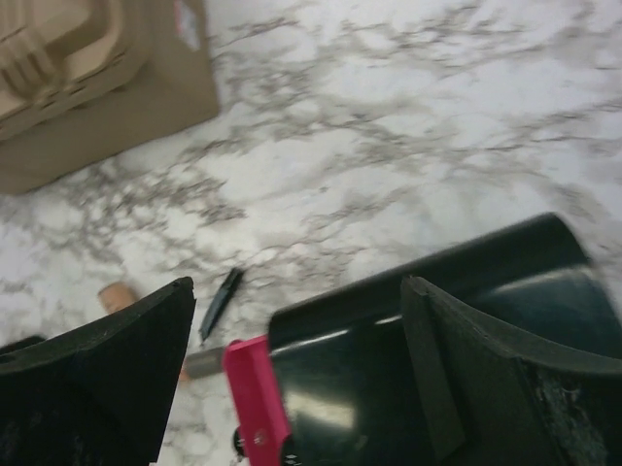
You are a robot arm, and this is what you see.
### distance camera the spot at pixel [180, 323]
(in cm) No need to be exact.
13cm

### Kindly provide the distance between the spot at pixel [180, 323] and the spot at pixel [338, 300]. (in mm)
126mm

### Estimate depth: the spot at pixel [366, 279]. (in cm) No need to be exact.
25cm

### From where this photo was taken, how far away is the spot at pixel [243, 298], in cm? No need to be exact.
46cm

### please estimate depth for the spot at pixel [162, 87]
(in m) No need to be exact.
0.41m

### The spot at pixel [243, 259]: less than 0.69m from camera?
yes

